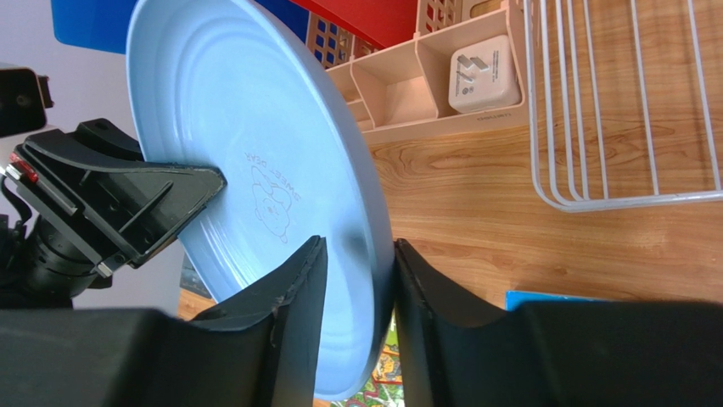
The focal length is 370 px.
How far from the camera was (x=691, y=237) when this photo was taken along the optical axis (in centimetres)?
25.7

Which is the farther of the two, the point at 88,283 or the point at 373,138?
the point at 373,138

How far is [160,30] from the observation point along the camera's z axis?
171 millimetres

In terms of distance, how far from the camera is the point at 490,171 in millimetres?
360

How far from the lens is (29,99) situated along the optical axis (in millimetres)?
246

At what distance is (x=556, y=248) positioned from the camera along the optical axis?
0.312 meters

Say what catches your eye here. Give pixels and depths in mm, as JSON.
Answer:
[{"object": "white plug adapter", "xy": [484, 76], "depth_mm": 311}]

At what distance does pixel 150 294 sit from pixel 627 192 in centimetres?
77.8

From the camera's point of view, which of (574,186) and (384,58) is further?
(384,58)

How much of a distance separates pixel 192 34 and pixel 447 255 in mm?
301

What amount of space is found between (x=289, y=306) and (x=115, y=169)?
0.195 metres

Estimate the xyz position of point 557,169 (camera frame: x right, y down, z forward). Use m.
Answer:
(0.177, -0.028, 0.321)

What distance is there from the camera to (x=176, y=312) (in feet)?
2.454

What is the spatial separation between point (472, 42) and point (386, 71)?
104 millimetres

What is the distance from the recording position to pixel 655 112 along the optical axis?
280mm

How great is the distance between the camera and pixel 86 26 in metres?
0.352

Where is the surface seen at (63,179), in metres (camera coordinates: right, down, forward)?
(-0.182, -0.013, 0.224)

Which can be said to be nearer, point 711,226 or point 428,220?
point 711,226
